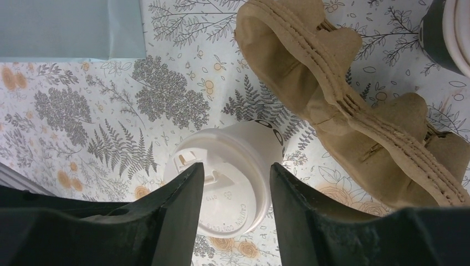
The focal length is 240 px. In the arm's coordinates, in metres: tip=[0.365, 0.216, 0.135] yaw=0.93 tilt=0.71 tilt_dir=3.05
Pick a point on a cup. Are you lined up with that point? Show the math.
Cup: pixel (237, 149)
Spot straight below the gripper: (245, 156)
Offset right in the picture ≈ -0.007 m
Offset up in the picture ≈ 0.004 m
Picture right, in the arm's axes = (cos(yaw), sin(yaw)) = (cos(0.93), sin(0.93)) = (0.598, 0.802)
Picture up, in the arm's axes = (-sin(yaw), cos(yaw)) = (-0.802, 0.598)
Move = offset right × picture right + offset up × picture up = -0.007 × (0.598, 0.802) + 0.004 × (-0.802, 0.598) = (-0.007, -0.003) m
New position = tip + move = (0.365, 0.216) + (-0.007, -0.003) = (0.358, 0.213) m
Distance to move = √((-0.007)² + (-0.003)²) = 0.008 m
Lined up (within 0.02 m)? 0.008 < 0.02, so yes
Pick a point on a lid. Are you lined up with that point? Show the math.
Lid: pixel (227, 213)
Spot straight below the gripper: (245, 156)
Offset right in the picture ≈ -0.013 m
Offset up in the picture ≈ -0.046 m
Picture right, in the arm's axes = (cos(yaw), sin(yaw)) = (cos(0.93), sin(0.93)) = (0.598, 0.802)
Picture up, in the arm's axes = (-sin(yaw), cos(yaw)) = (-0.802, 0.598)
Move = offset right × picture right + offset up × picture up = -0.013 × (0.598, 0.802) + (-0.046) × (-0.802, 0.598) = (0.029, -0.038) m
New position = tip + move = (0.365, 0.216) + (0.029, -0.038) = (0.394, 0.178) m
Distance to move = √(0.029² + (-0.038)²) = 0.048 m
Lined up (within 0.02 m)? 0.048 ≥ 0.02, so no
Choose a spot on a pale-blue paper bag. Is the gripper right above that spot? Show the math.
Pale-blue paper bag: pixel (54, 30)
Spot straight below the gripper: (245, 156)
Offset right in the picture ≈ -0.192 m
Offset up in the picture ≈ 0.092 m
Picture right, in the arm's axes = (cos(yaw), sin(yaw)) = (cos(0.93), sin(0.93)) = (0.598, 0.802)
Picture up, in the arm's axes = (-sin(yaw), cos(yaw)) = (-0.802, 0.598)
Move = offset right × picture right + offset up × picture up = -0.192 × (0.598, 0.802) + 0.092 × (-0.802, 0.598) = (-0.189, -0.099) m
New position = tip + move = (0.365, 0.216) + (-0.189, -0.099) = (0.176, 0.117) m
Distance to move = √((-0.189)² + (-0.099)²) = 0.213 m
Lined up (within 0.02 m)? 0.213 ≥ 0.02, so no
